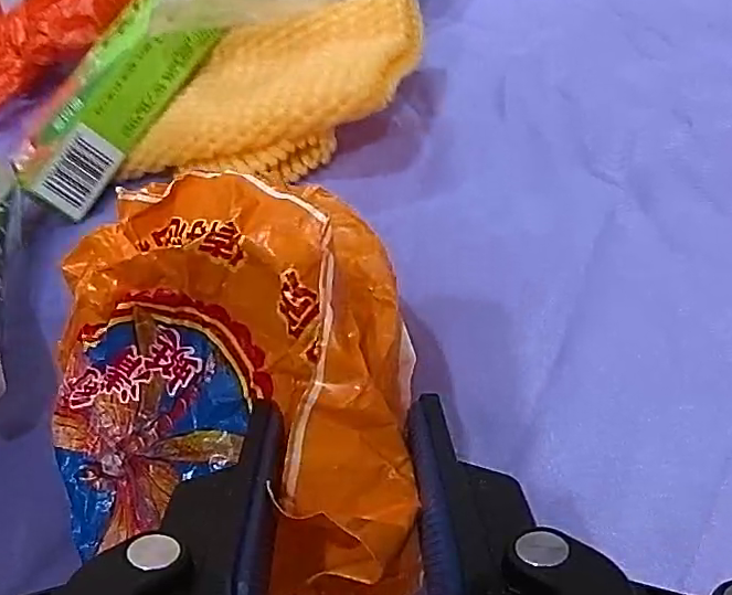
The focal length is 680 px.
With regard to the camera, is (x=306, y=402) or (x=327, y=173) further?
(x=327, y=173)

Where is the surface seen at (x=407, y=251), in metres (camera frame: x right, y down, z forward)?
(0.013, -0.014, 0.212)

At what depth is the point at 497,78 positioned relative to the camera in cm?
24.8

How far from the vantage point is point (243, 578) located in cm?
7.7

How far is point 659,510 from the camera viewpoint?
0.15m

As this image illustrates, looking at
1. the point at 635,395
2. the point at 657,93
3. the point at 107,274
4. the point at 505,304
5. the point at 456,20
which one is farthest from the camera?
the point at 456,20

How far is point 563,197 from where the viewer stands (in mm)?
208

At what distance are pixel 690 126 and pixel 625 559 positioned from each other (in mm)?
145

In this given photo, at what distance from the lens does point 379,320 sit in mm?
123

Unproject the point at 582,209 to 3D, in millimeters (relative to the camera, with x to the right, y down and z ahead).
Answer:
(67, -27, 203)

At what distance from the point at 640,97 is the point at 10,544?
0.857 ft

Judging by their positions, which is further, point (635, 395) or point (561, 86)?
point (561, 86)

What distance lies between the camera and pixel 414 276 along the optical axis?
20.7 cm

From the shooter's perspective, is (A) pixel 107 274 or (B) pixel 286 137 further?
(B) pixel 286 137

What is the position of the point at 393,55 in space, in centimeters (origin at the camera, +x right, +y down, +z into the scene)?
(0.9, -8.0, 21.6)

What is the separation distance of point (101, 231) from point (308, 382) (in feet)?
0.22

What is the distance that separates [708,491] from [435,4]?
0.769 feet

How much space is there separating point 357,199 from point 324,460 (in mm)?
141

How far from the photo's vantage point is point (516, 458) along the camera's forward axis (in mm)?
166

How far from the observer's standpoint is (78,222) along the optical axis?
267 millimetres

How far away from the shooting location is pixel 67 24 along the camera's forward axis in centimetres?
31.2

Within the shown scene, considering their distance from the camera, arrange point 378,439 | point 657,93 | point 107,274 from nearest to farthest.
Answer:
point 378,439 → point 107,274 → point 657,93

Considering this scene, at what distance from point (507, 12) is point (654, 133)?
0.10m
